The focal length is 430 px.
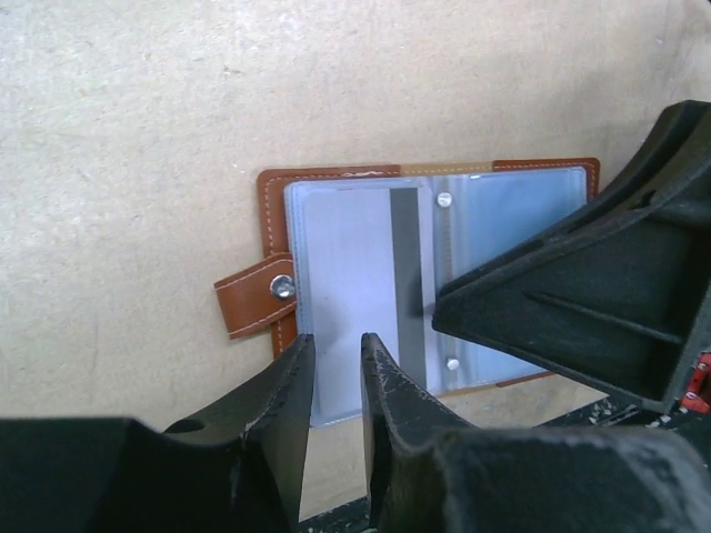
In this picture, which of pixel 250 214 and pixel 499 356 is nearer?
pixel 250 214

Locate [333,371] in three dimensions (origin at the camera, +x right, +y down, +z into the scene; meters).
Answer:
(-0.011, 0.040, 0.173)

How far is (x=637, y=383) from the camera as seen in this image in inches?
5.63

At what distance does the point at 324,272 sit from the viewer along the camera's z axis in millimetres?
162

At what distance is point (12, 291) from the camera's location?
142mm

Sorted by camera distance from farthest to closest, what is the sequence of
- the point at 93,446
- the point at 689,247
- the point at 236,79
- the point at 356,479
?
the point at 356,479, the point at 236,79, the point at 689,247, the point at 93,446

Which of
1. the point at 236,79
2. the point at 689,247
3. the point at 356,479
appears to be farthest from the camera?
the point at 356,479

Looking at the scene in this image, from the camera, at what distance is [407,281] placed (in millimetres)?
175

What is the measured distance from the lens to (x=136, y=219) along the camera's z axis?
0.151 m

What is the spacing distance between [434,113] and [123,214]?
127mm

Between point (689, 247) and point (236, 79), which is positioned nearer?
point (689, 247)

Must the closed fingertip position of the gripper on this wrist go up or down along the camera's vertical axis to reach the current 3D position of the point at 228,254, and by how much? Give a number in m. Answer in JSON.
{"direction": "up", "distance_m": 0.031}

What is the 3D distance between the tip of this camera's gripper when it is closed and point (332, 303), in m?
0.021

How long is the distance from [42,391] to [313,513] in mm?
116

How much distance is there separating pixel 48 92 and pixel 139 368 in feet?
0.320

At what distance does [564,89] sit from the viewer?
7.87 inches

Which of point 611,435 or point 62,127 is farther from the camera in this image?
point 62,127

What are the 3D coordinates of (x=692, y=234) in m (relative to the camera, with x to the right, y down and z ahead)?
(0.103, -0.011, 0.133)

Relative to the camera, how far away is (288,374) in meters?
0.102

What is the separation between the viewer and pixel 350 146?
17.2 centimetres

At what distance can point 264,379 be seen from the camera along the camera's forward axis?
10.0cm

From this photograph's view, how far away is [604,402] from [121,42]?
27.3cm

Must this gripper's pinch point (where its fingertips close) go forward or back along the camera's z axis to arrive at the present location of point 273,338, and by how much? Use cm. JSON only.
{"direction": "forward", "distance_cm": 2.2}

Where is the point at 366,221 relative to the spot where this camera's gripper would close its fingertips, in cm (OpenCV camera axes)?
(1.0, -4.3, 1.8)

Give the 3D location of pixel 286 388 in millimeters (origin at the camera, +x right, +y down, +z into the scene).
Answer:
(-16, 26, 94)

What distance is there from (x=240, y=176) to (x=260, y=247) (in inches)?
1.08

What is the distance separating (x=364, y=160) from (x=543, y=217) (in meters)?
0.086
